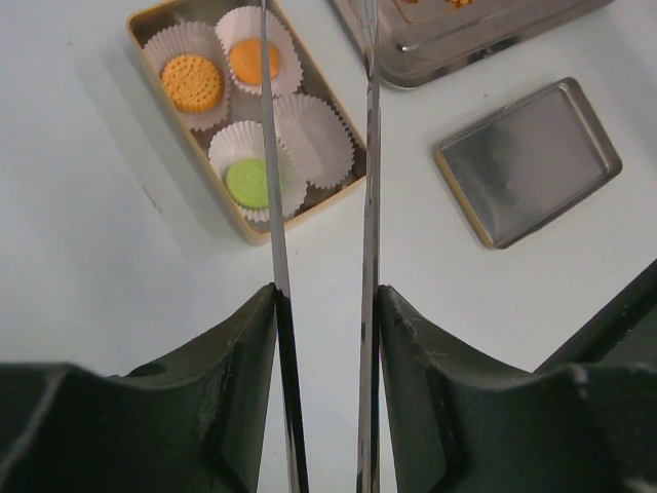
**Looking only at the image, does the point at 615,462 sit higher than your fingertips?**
no

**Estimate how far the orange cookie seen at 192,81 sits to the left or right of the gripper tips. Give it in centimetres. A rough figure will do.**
11 to the left

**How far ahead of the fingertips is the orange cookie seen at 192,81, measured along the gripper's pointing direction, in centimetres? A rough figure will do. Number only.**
23

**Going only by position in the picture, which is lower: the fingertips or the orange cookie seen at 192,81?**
the fingertips

